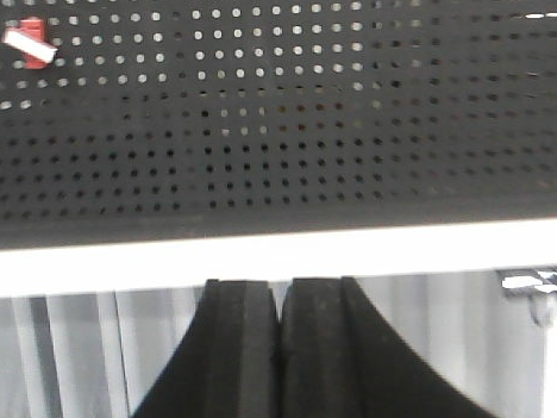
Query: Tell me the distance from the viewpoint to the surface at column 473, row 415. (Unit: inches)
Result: ~2.9 inches.
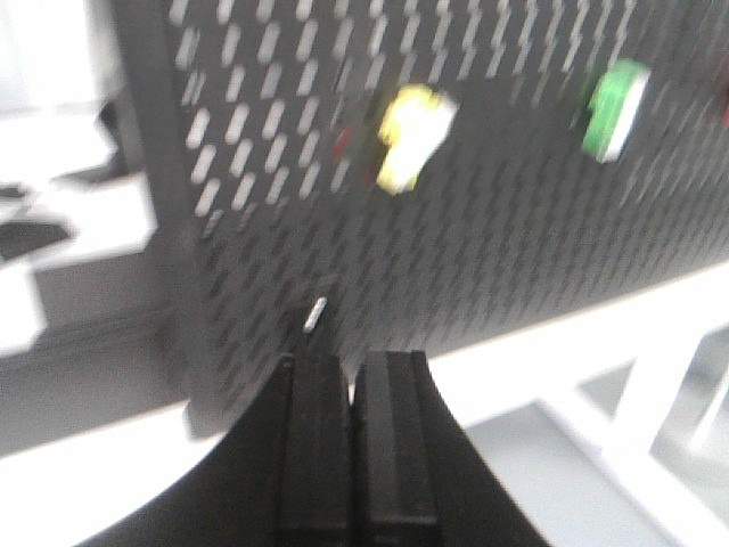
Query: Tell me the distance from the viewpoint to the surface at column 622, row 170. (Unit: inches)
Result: ~14.0 inches.
